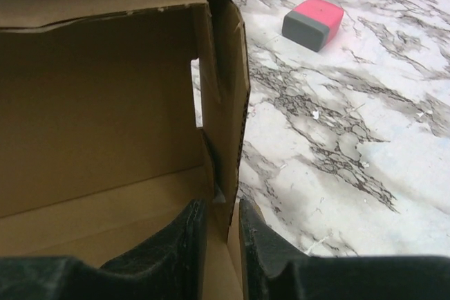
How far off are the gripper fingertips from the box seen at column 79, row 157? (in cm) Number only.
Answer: 8.3
